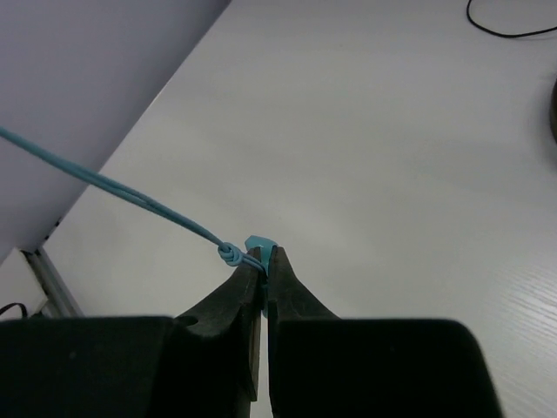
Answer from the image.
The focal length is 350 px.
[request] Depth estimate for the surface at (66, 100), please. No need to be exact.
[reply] 577 mm
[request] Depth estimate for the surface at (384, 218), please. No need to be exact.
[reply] 313 mm
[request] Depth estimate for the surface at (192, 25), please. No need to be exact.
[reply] 679 mm
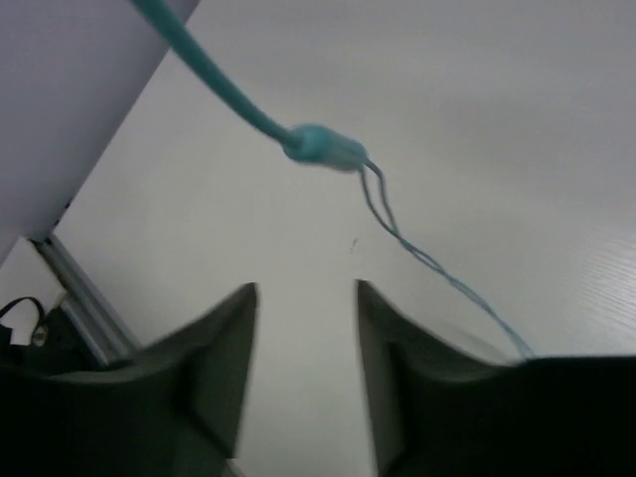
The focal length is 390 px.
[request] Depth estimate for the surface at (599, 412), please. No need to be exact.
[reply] 30 mm
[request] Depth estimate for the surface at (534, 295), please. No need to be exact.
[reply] 230 mm
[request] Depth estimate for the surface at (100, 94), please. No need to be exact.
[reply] 575 mm
